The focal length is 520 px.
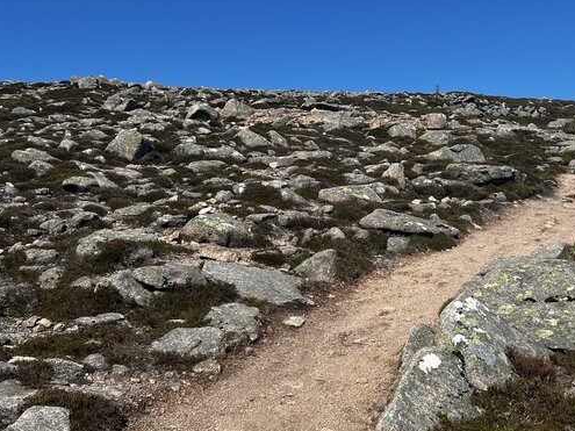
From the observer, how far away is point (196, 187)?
3032 cm

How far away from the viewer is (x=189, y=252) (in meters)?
19.5

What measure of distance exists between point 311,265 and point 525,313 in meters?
8.10

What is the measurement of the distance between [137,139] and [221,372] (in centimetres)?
2902

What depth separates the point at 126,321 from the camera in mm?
14430

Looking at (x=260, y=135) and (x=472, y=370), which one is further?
(x=260, y=135)

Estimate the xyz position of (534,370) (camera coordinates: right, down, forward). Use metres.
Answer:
(5.04, 3.15, 10.14)

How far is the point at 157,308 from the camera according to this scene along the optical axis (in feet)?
49.9

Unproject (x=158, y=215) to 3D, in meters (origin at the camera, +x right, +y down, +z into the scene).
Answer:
(-5.70, 0.04, 24.00)

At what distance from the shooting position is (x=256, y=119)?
57.5 metres

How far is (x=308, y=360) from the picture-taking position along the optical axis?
43.0ft

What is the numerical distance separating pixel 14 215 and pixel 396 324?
17245 mm

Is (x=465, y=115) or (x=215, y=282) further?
(x=465, y=115)

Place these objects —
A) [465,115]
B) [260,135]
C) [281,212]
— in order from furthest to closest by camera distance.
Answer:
[465,115]
[260,135]
[281,212]

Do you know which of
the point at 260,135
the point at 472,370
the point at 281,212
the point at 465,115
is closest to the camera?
the point at 472,370

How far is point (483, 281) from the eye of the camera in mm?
13862

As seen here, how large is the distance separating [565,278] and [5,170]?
31182 mm

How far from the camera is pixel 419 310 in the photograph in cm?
1528

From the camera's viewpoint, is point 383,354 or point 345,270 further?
point 345,270

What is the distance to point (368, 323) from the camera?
49.1ft

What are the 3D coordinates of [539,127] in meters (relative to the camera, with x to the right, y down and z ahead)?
(31.14, -10.88, 63.17)

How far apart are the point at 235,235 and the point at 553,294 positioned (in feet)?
39.6

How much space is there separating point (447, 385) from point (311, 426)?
9.22 ft
